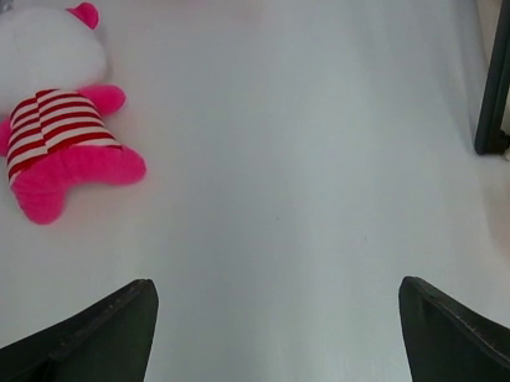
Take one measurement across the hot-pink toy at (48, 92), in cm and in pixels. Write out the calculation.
Actual size ≈ 17.2 cm
Edge pixels: (10, 10), (90, 181)
Apparent size = √((90 - 10)² + (181 - 10)²) = 189 px
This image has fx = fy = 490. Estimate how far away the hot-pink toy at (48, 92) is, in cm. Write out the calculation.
Depth = focal length · actual size / apparent size = 490 · 17.2 / 189 = 44.6 cm
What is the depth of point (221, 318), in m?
0.436
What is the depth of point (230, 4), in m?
0.532
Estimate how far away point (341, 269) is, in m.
0.452
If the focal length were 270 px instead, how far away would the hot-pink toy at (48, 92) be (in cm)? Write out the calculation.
Depth = focal length · actual size / apparent size = 270 · 17.2 / 189 = 24.6 cm
